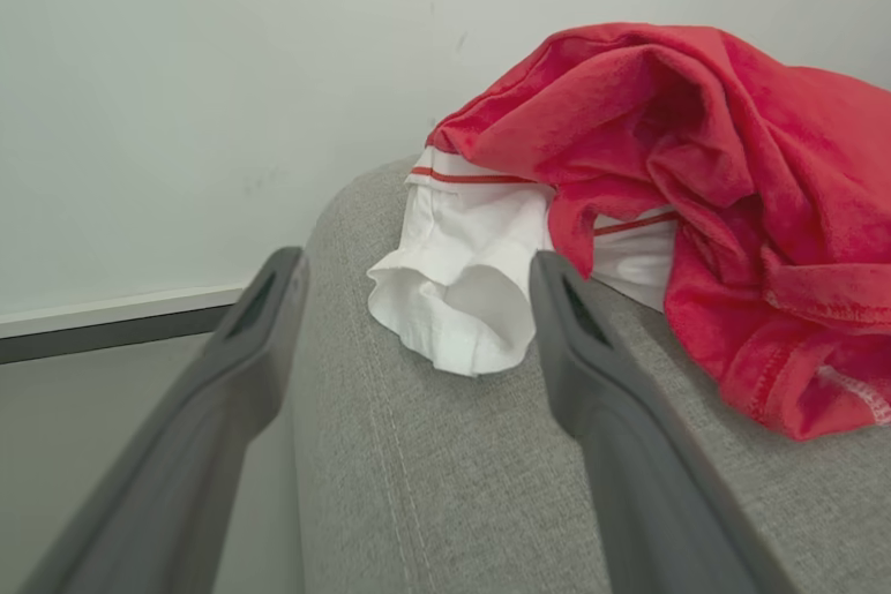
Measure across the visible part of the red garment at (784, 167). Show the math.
Physical size ≈ 11.4 cm
Opposite edges: (664, 306), (859, 81)
Size in pixels = √((859 - 664)² + (306 - 81)²) = 298 px
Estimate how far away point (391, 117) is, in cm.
60.6
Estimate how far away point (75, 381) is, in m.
0.640
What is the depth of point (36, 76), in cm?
50.3
